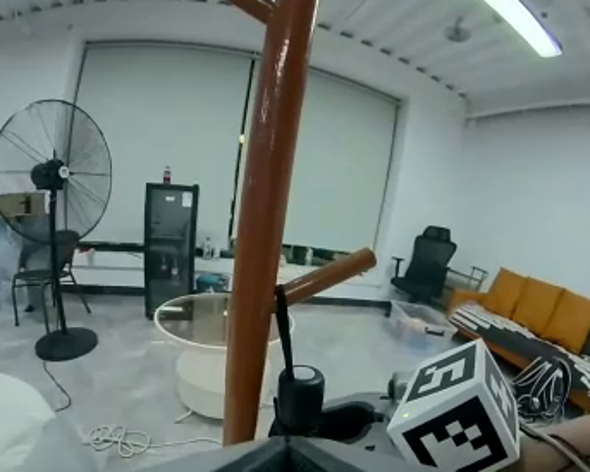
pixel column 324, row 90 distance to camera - 2.9 m.
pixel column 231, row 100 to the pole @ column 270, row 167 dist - 2.9 m.
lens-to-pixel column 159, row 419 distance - 0.8 m.
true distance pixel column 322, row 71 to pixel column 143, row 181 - 2.2 m.
